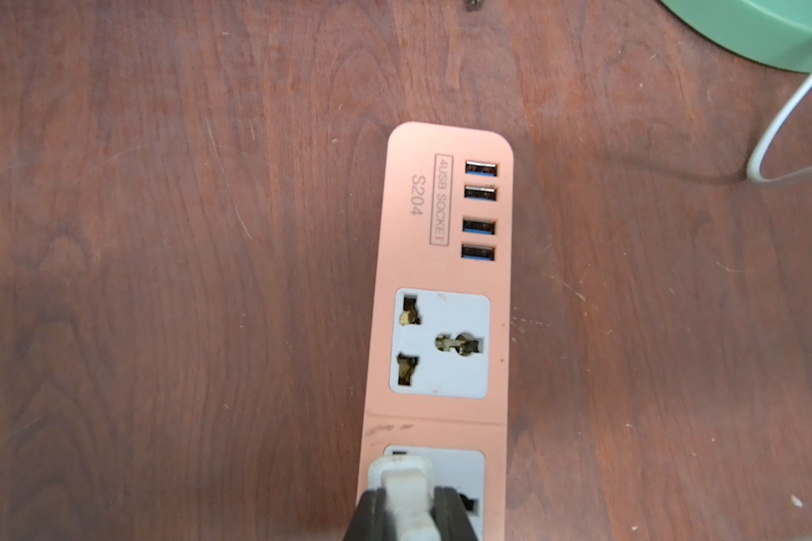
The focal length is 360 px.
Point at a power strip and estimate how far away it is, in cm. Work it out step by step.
Position in the image: (437, 384)
Edge pixels: (371, 337), (509, 342)
Size in the image = √((509 - 371)² + (342 - 337)²) = 138 px
Real size ≈ 5.6 cm
Distance = focal length × real size / size in the image = 360 × 5.6 / 138 = 14.6 cm
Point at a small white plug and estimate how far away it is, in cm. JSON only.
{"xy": [402, 472], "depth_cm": 9.5}
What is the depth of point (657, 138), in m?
0.190
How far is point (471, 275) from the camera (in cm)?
14.8
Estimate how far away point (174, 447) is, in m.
0.145
